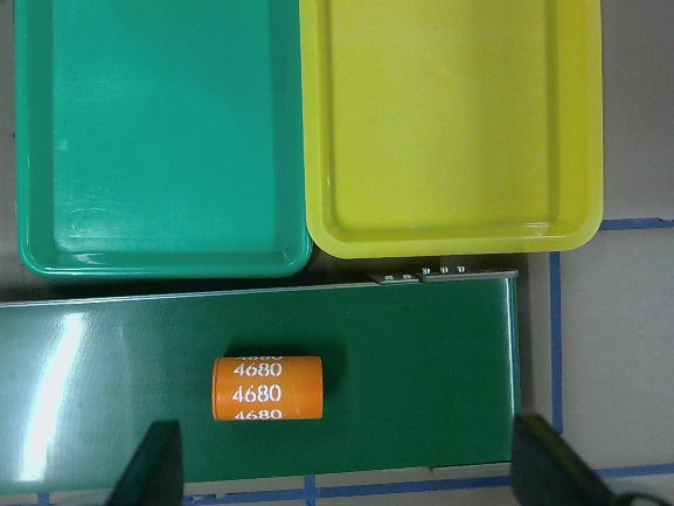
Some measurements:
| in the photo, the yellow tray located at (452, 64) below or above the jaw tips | above |
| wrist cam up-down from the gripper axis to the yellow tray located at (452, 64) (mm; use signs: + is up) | 183 |
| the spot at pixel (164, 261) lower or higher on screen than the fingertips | higher |
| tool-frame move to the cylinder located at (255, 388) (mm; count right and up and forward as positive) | (-49, -82, 244) |
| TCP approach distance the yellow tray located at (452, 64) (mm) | 358 |
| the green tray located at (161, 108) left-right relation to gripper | left |
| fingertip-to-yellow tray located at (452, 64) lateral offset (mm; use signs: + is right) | 126 |
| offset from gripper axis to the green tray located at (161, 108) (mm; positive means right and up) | (-141, 141) |
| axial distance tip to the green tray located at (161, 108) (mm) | 343 |
